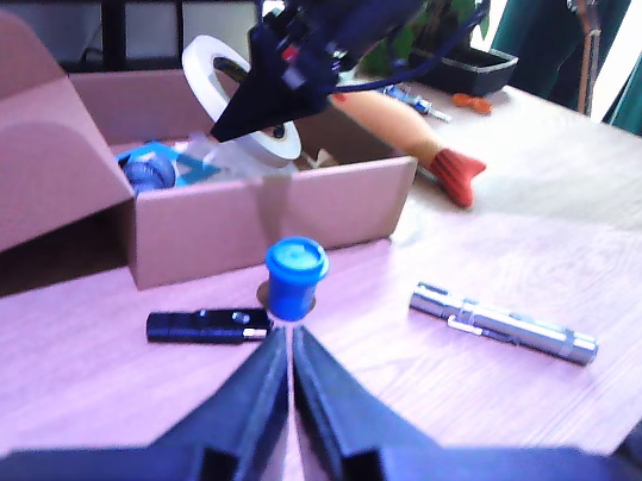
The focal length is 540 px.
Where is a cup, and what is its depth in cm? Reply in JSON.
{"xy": [295, 276], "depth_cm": 30.4}
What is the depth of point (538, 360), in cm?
32.9
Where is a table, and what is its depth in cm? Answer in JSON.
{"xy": [62, 386], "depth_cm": 26.8}
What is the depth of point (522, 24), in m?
1.177
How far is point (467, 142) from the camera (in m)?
0.618
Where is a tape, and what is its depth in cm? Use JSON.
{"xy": [204, 72], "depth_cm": 36.2}
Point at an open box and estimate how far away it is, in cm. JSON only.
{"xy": [275, 220], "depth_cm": 35.2}
